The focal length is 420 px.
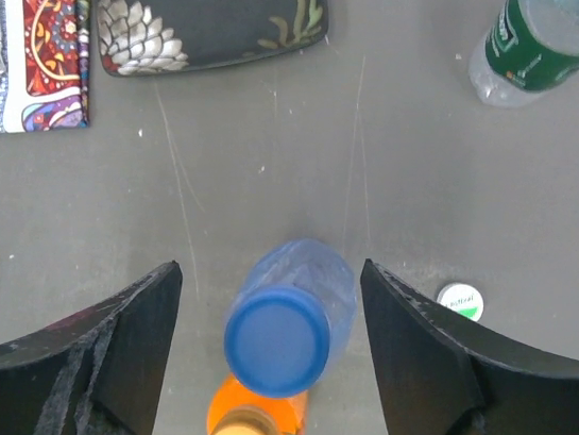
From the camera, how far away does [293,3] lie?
0.34m

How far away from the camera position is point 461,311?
0.32 metres

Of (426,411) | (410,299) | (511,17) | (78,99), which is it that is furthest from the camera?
(78,99)

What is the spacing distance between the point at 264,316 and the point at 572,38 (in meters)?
0.23

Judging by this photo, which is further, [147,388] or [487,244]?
[487,244]

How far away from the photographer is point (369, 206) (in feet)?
1.12

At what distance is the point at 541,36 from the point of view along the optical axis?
234 millimetres

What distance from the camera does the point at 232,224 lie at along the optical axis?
350 mm

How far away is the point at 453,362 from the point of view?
7.4 centimetres

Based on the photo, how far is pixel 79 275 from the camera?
14.06 inches

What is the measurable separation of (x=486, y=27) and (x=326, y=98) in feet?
0.47

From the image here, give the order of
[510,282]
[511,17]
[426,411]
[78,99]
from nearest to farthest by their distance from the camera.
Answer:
[426,411]
[511,17]
[510,282]
[78,99]

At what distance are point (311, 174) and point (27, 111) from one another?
25.9cm

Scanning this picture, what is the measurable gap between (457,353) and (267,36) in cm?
32.5

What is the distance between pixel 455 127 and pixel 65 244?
347mm

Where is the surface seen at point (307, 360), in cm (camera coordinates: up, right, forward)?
(-4.1, 0.5, 12.1)

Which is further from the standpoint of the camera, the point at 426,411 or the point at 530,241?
the point at 530,241

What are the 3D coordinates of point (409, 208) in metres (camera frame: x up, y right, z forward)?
(0.007, 0.097, 0.339)

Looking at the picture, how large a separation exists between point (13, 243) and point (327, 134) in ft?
0.96

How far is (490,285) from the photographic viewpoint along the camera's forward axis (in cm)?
33.0

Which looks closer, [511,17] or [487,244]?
[511,17]

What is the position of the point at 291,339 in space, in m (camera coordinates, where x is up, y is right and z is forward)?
(-0.036, 0.001, 0.121)

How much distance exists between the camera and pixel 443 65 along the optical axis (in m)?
0.34
